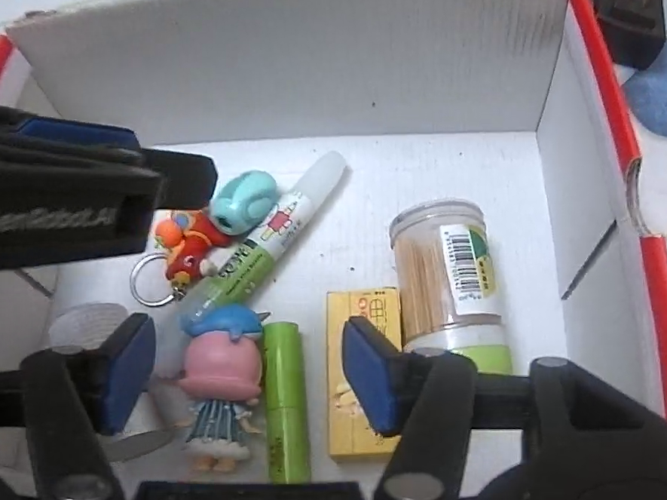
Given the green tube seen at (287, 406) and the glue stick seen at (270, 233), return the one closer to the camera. green tube
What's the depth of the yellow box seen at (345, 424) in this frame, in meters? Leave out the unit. 0.202
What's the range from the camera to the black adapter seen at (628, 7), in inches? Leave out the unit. 10.5
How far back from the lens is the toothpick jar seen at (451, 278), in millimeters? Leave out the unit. 211
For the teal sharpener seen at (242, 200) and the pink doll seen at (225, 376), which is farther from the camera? teal sharpener
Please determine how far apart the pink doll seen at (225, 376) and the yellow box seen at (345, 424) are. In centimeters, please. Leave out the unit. 5.5
